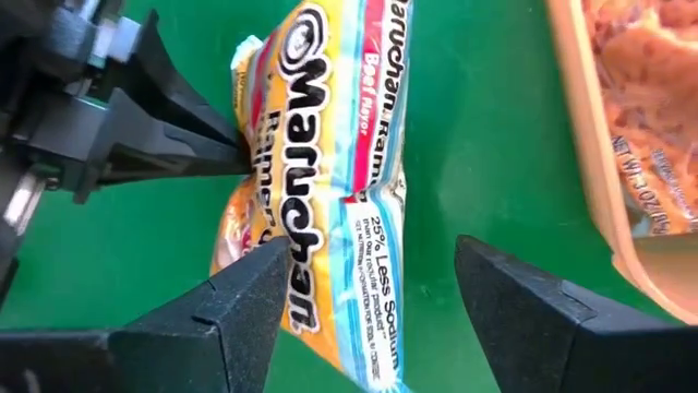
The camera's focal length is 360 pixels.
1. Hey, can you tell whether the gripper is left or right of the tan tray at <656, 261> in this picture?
Left
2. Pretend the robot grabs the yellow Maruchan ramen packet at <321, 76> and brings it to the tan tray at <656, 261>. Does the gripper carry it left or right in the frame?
Right
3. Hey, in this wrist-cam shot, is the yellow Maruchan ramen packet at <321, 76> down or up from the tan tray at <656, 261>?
Up
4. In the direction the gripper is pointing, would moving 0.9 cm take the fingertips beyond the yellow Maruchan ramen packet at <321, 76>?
No
